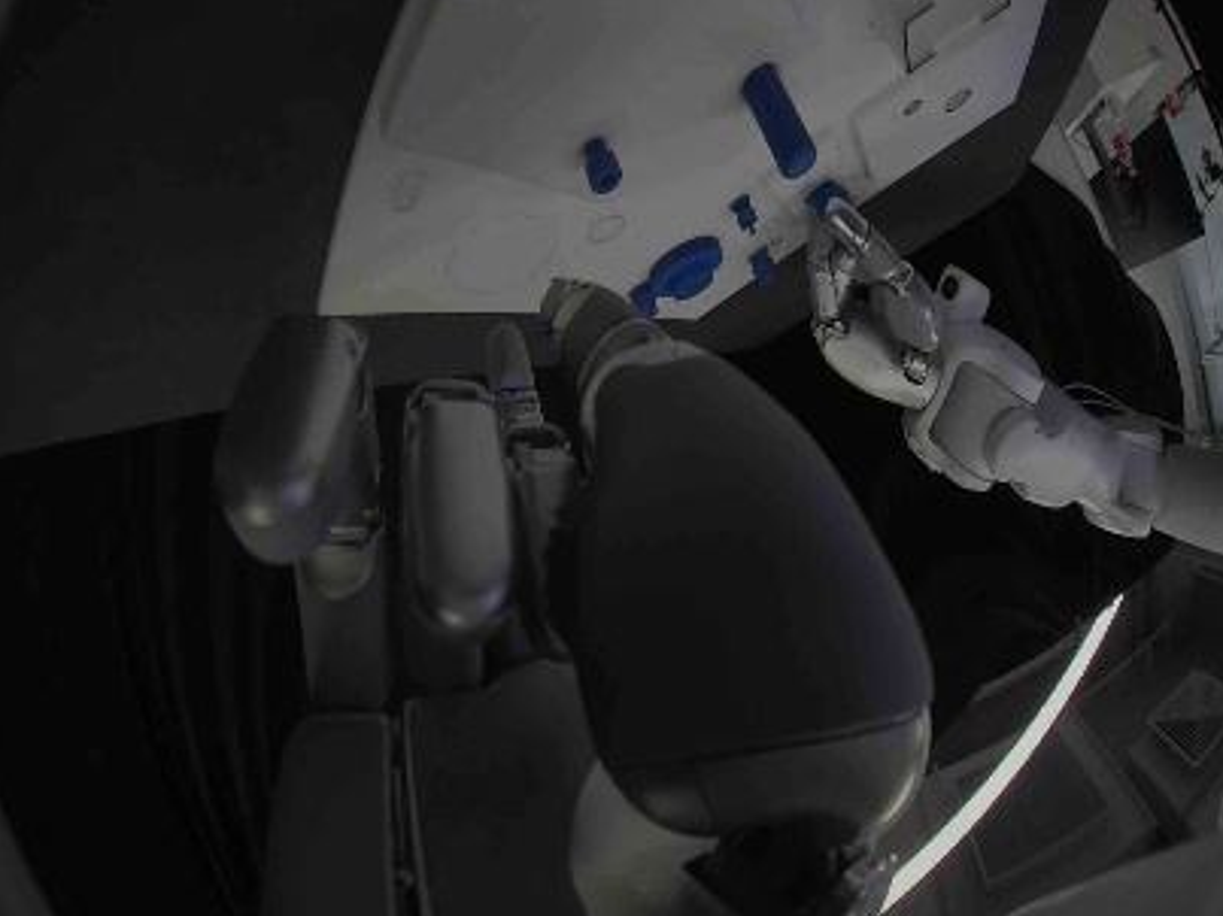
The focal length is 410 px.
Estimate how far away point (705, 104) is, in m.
0.155
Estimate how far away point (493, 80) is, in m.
0.113
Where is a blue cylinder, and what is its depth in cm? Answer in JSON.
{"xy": [775, 113], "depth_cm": 14.2}
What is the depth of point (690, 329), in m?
0.547
